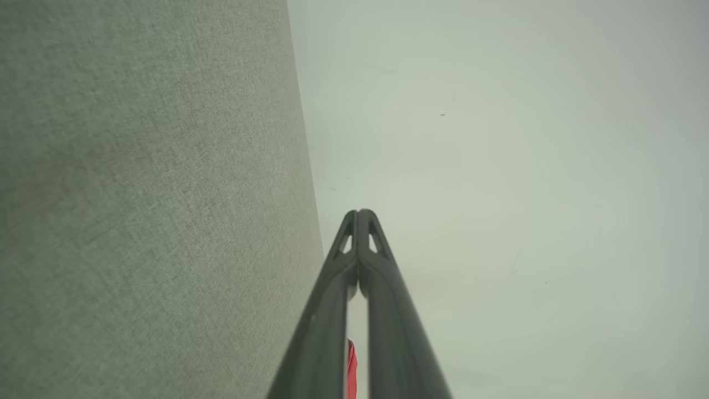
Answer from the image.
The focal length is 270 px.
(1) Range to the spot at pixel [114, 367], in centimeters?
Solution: Approximately 13 cm.
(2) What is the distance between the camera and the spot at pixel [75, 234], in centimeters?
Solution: The spot at pixel [75, 234] sits about 11 cm away.
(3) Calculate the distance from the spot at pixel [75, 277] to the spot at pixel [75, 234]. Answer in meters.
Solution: They're about 0.02 m apart.
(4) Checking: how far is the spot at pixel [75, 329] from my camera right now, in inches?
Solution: Close to 4 in.
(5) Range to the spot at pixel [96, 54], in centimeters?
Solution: The spot at pixel [96, 54] sits about 11 cm away.
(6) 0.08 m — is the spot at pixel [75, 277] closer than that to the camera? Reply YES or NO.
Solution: NO.
